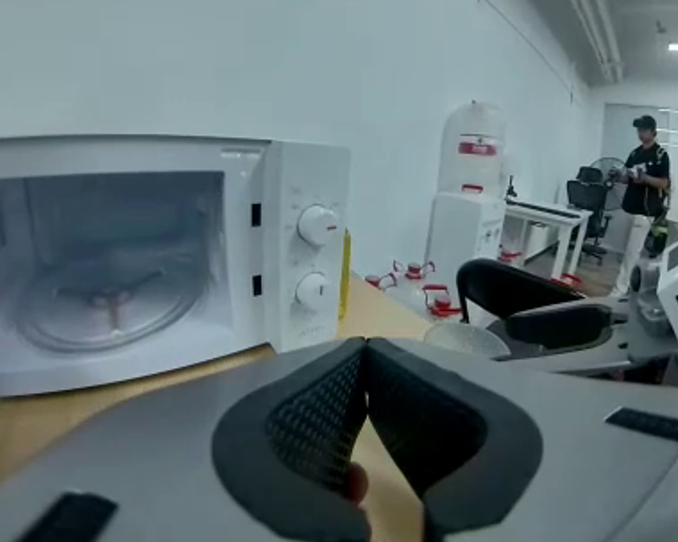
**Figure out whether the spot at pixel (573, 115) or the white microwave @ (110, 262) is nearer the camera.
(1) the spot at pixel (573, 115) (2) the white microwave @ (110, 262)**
2

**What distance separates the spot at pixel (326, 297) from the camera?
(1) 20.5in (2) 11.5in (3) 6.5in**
2

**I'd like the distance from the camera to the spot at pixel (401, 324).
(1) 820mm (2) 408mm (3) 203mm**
2

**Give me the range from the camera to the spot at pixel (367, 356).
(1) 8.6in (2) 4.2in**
2

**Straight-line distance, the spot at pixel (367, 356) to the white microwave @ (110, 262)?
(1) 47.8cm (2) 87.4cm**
1

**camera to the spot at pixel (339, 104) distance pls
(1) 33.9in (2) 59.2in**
1

